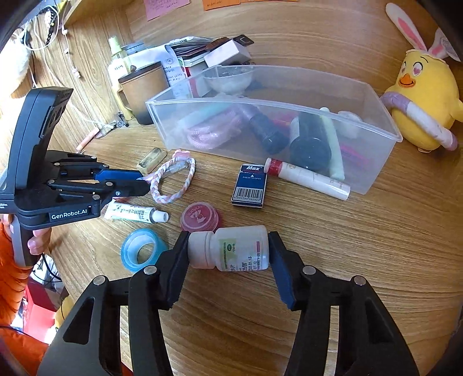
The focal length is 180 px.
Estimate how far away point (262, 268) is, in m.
0.099
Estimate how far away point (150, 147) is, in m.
0.254
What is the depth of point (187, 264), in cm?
9.9
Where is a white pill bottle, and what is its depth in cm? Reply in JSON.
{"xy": [233, 248], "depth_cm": 9.8}
